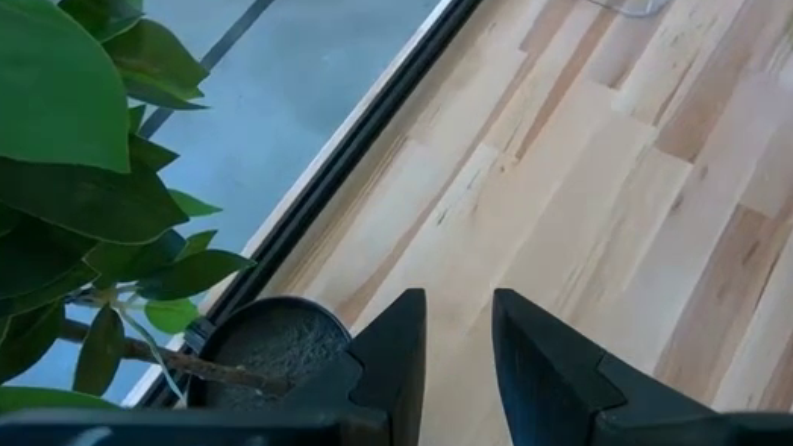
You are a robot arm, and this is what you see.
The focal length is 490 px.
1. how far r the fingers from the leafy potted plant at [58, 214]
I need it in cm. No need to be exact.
8 centimetres
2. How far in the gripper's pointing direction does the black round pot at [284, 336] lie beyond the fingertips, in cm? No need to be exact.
21 centimetres
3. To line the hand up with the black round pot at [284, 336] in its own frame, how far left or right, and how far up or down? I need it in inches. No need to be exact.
4 inches to the left, then 5 inches down
